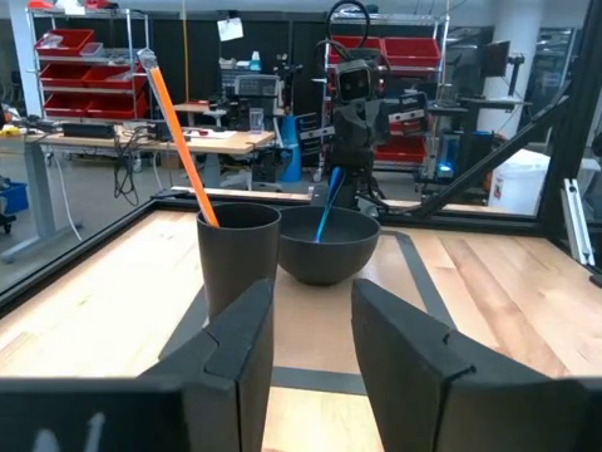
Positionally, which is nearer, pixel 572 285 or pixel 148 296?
pixel 148 296

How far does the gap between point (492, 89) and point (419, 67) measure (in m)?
0.772

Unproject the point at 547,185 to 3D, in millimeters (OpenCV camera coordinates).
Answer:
(446, -74, 760)

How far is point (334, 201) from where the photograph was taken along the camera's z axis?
2.453ft

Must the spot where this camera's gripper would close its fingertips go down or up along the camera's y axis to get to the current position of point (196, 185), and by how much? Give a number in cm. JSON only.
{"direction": "up", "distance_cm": 5.3}

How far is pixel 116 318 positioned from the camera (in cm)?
43.6

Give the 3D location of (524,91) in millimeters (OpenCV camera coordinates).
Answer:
(2280, -1377, 4274)

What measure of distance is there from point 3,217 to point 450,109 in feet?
13.494

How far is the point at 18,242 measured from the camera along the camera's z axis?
3011mm

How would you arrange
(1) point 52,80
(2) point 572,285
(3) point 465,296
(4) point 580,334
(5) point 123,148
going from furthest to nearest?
(1) point 52,80, (5) point 123,148, (2) point 572,285, (3) point 465,296, (4) point 580,334

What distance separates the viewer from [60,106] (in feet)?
14.796

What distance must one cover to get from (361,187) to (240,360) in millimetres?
757

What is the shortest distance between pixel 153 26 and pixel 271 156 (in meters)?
2.997

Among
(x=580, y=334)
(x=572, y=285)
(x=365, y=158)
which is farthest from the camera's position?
(x=365, y=158)

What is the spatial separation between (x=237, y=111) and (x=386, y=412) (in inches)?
122.08

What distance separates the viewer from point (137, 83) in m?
4.635

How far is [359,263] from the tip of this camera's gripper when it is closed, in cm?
39.4

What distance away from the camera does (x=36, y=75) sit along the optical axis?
432.6cm

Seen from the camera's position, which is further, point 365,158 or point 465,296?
point 365,158

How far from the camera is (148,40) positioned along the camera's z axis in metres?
4.580

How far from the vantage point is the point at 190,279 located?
53.0cm

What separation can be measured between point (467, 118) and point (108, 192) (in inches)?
141.77

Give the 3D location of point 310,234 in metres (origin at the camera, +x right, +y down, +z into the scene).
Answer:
(0.013, 0.012, 0.611)

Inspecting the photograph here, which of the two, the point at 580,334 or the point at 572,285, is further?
the point at 572,285

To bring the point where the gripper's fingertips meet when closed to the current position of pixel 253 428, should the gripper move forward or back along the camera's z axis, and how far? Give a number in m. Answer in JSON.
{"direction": "back", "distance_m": 0.034}

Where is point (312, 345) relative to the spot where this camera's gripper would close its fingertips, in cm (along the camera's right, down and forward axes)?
(0.8, 10.1, 30.2)

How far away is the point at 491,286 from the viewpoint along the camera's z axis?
22.22 inches
